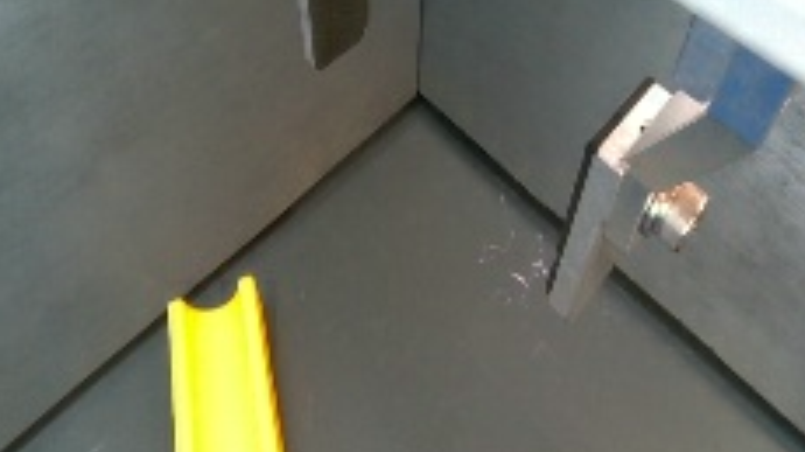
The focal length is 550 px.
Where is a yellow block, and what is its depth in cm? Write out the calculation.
Position in the image: (229, 436)
Edges: (175, 425), (279, 410)
Size in pixels = sqrt((279 - 175)**2 + (425 - 410)**2) = 105 px
Actual size ~ 5.1 cm
Depth = focal length * actual size / size in pixels = 550 * 5.1 / 105 = 26.7 cm
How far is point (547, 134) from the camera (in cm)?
35.8
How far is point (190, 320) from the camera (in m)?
0.302
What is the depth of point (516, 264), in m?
0.349
